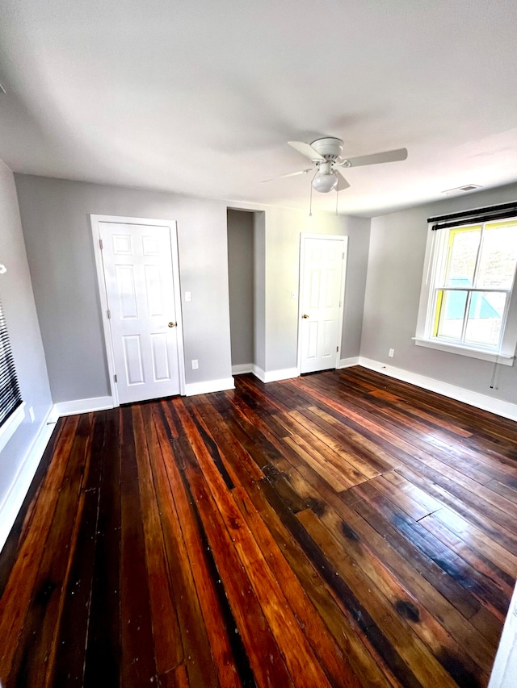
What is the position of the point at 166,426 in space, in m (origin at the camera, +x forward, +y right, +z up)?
(2.85, -0.93, -0.83)

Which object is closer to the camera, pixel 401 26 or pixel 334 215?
pixel 401 26

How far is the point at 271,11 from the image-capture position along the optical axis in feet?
3.23

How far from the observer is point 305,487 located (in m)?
2.02

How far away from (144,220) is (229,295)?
1.37 metres

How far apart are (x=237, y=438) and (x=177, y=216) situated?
8.21 ft

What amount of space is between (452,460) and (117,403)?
3.36 meters

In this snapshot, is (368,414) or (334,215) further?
(334,215)

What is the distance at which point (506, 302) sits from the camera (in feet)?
9.87

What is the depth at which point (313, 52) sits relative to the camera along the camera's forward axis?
1159mm

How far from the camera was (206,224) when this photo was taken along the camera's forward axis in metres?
3.35

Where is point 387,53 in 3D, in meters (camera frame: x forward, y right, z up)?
(1.17, 0.53, 1.20)

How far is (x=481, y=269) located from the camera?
323 centimetres

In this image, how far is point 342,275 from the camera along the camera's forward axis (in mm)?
4375

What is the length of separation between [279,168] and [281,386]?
259 centimetres

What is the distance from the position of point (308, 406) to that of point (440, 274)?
2417mm

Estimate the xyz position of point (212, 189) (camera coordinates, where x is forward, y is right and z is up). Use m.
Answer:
(2.94, -0.48, 1.62)

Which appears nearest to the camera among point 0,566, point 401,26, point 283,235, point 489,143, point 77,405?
point 401,26

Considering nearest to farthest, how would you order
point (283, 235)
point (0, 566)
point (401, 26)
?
point (401, 26)
point (0, 566)
point (283, 235)

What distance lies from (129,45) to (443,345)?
3955 millimetres

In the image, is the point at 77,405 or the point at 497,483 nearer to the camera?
the point at 497,483

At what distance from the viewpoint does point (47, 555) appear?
1528mm

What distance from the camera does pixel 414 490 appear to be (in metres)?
2.01
